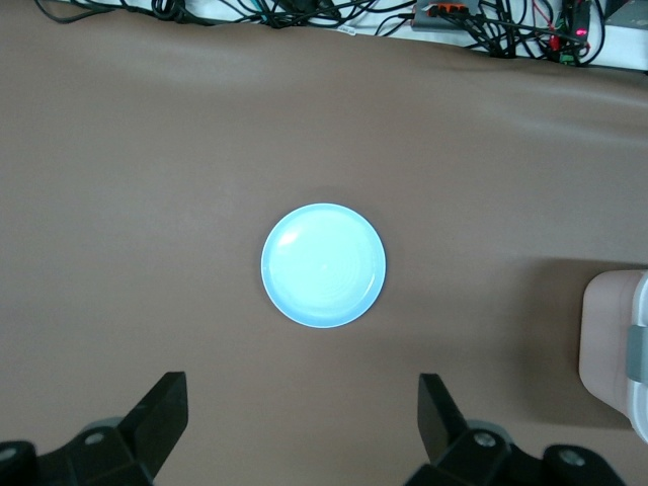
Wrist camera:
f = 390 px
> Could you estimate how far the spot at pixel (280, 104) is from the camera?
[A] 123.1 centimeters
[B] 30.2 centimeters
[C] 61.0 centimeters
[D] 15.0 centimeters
C
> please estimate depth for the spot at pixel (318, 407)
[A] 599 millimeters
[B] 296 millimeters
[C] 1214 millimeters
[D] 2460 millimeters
A
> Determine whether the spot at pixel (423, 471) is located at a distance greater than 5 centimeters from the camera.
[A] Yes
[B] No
A
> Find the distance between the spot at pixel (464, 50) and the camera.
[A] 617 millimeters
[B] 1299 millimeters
A
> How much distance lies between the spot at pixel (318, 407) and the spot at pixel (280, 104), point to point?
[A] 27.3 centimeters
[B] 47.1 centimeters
B
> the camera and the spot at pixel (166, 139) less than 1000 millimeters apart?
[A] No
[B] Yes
B
